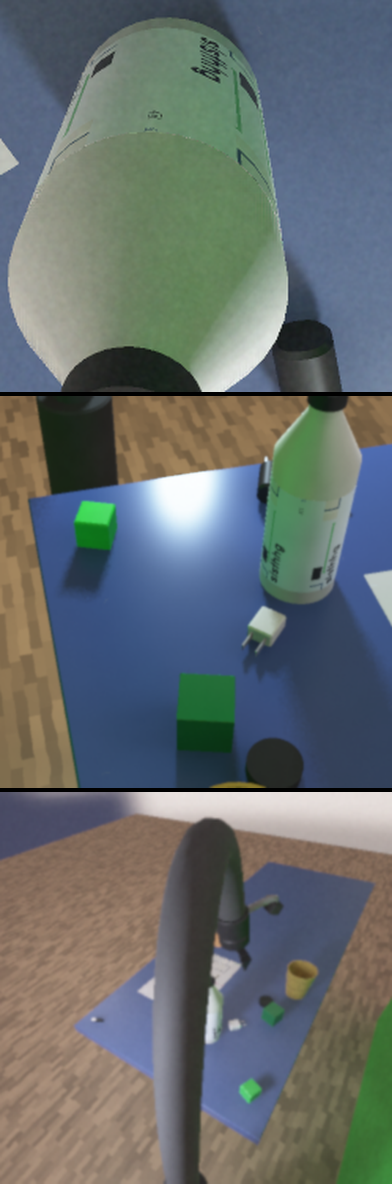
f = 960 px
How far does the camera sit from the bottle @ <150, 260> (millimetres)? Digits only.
209
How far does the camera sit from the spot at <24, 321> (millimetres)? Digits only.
232
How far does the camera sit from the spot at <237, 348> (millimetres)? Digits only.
218
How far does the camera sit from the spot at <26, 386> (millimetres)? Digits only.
420
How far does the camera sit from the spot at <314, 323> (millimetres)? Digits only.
396
